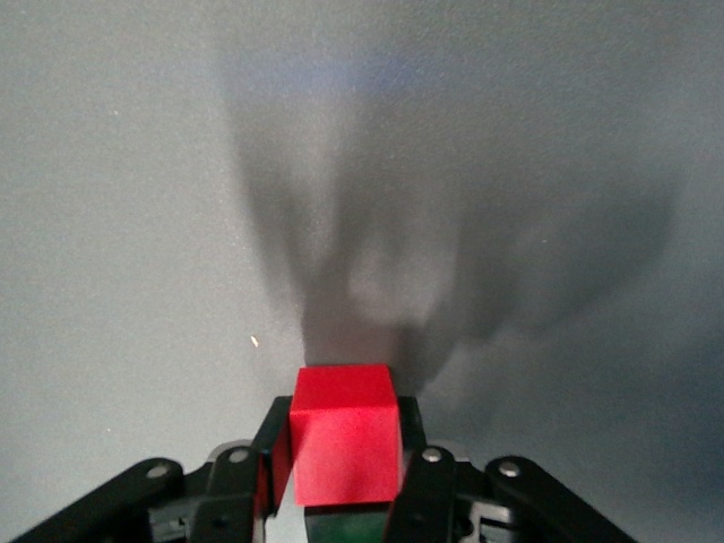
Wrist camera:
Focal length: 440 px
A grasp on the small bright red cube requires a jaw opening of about 3.5 cm.
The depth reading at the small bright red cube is 13.9 cm.
